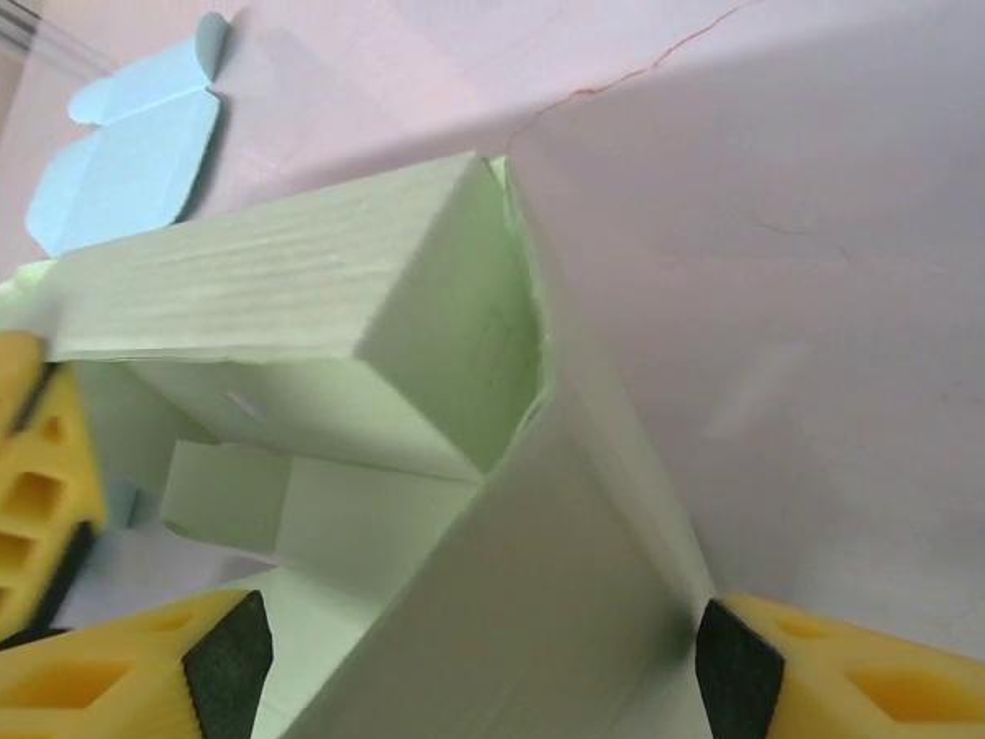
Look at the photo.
1. Where would the blue blank at pixel <141, 138> land, bottom or top, once the image is given a quarter-turn counterclockwise?
Bottom.
2. If an object sitting exactly at the photo's centre swapped places with the blue blank at pixel <141, 138>, which way would the blue blank at pixel <141, 138> move, right or left?
Right.
